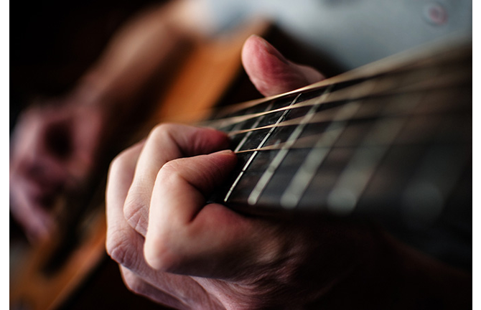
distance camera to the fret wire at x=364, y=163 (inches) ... 5.5
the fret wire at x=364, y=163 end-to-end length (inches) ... 1.7
